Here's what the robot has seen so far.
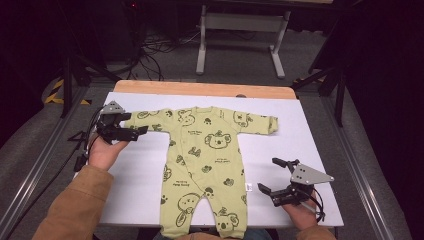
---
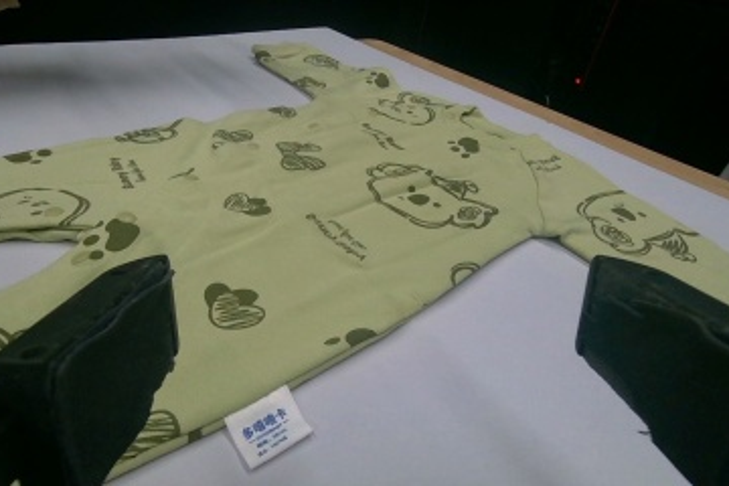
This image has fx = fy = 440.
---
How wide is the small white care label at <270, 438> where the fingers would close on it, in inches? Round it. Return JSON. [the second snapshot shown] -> {"result_in": 1}
